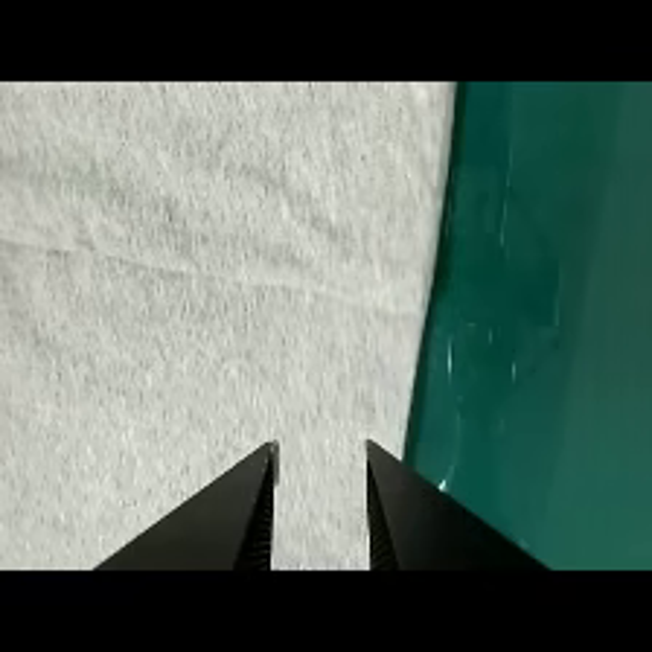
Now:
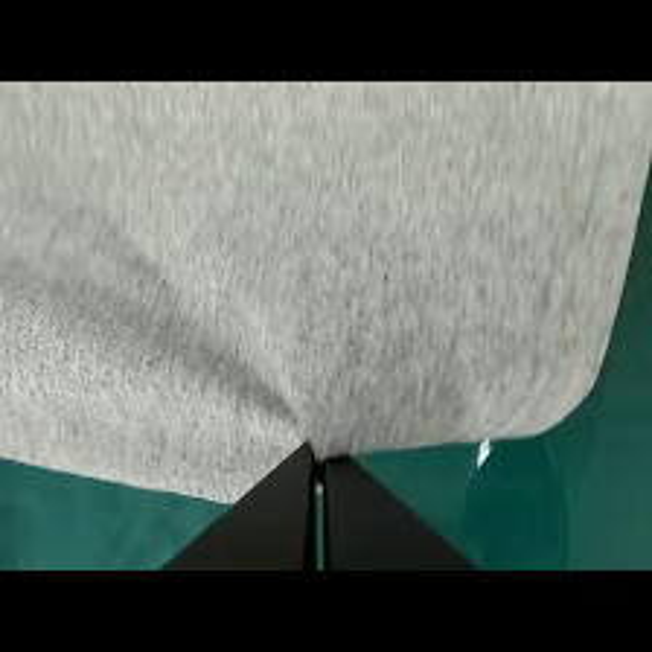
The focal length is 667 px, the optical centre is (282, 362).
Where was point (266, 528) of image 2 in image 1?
on the gripper
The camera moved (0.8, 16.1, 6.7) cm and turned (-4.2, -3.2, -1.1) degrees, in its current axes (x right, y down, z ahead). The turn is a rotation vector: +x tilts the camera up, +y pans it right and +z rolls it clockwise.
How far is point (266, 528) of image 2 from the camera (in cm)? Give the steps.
Same point in image 1: it moves with the camera, so can't triangulate
Depth ~ 11.8 cm
